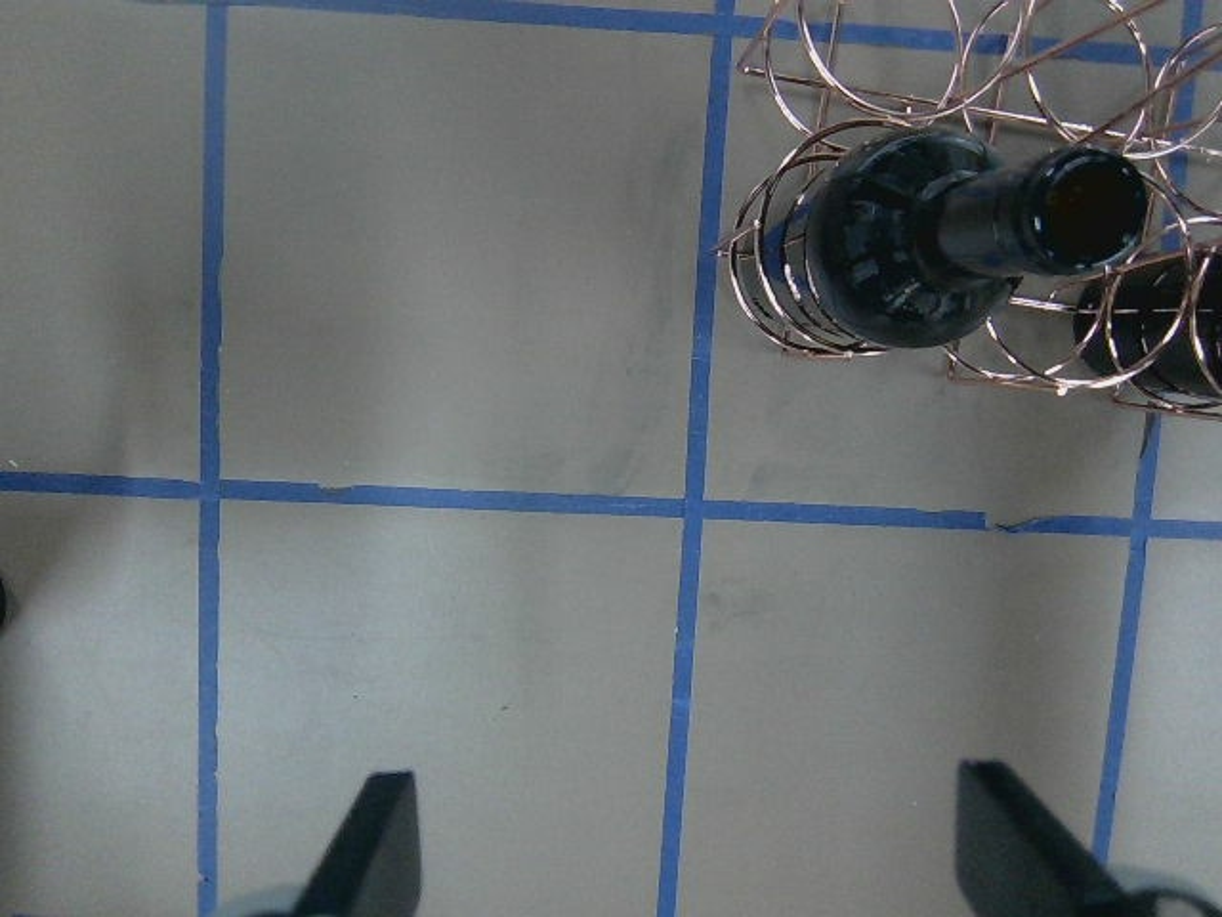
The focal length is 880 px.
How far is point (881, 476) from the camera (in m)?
0.455
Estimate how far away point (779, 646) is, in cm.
46.2
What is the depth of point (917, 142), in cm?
27.3
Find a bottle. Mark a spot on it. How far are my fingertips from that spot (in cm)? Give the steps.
Where the fingertips would meet: pixel (682, 784), depth ≈ 16.0 cm
Bottle: pixel (927, 234), depth ≈ 25.3 cm
Ahead = object depth - fingertip depth = 25.3 - 16.0 = 9.3 cm
Right of the fingertips ≈ 7.7 cm
Down from the fingertips ≈ -12.3 cm
Straight-line distance = sqrt(ahead^2 + right^2 + down^2) = sqrt(9.3^2 + 7.7^2 + (-12.3)^2) = 17.2 cm
